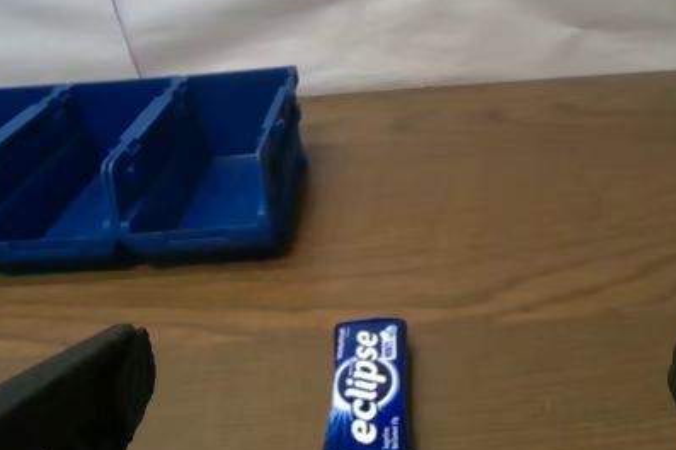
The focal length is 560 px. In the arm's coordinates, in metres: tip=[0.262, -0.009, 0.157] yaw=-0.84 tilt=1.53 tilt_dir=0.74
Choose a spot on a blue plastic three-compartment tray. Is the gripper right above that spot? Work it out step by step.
Blue plastic three-compartment tray: at (142, 169)
Going straight down, the gripper lands: below the image
Error right in the image ≈ -0.201 m
Error up in the image ≈ 0.248 m
Image right, in the arm's axes = (cos(yaw), sin(yaw)) = (cos(-0.84), sin(-0.84)) = (0.667, -0.745)
Image up, in the arm's axes = (-sin(yaw), cos(yaw)) = (0.745, 0.667)
Move = error right × image right + error up × image up = -0.201 × (0.667, -0.745) + 0.248 × (0.745, 0.667) = (0.051, 0.315) m
Target = tip + move = (0.262, -0.009) + (0.051, 0.315) = (0.313, 0.306) m
Length of the move = √(0.051² + 0.315²) = 0.319 m
Lined up (within 0.02 m)? 0.319 ≥ 0.02, so no
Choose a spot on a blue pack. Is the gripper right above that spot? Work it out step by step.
Blue pack: at (370, 408)
Going straight down, the gripper lands: below the image
Error right in the image ≈ -0.034 m
Error up in the image ≈ 0.089 m
Image right, in the arm's axes = (cos(yaw), sin(yaw)) = (cos(-0.84), sin(-0.84)) = (0.667, -0.745)
Image up, in the arm's axes = (-sin(yaw), cos(yaw)) = (0.745, 0.667)
Move = error right × image right + error up × image up = -0.034 × (0.667, -0.745) + 0.089 × (0.745, 0.667) = (0.044, 0.085) m
Target = tip + move = (0.262, -0.009) + (0.044, 0.085) = (0.306, 0.076) m
Length of the move = √(0.044² + 0.085²) = 0.096 m
Lined up (within 0.02 m)? 0.096 ≥ 0.02, so no
